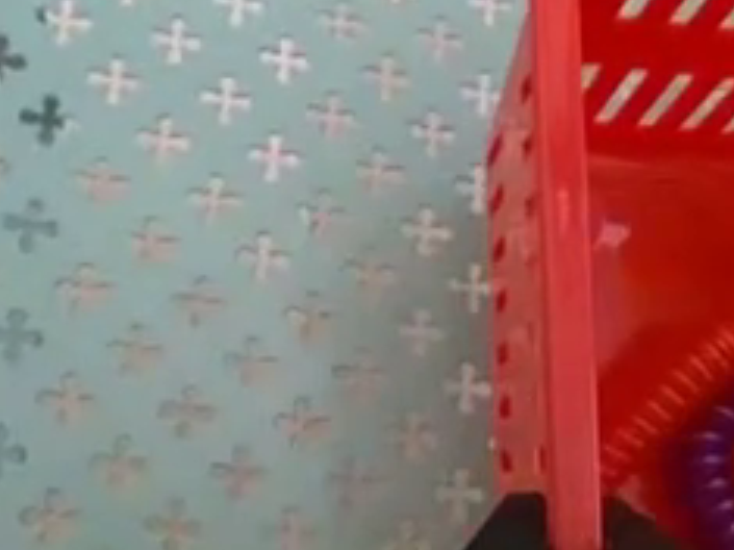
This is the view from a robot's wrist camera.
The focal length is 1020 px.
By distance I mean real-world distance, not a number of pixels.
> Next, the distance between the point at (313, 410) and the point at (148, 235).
approximately 70 millimetres
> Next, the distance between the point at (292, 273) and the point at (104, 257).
approximately 53 millimetres
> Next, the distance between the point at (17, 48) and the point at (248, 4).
approximately 69 millimetres
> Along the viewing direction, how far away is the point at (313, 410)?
approximately 299 millimetres
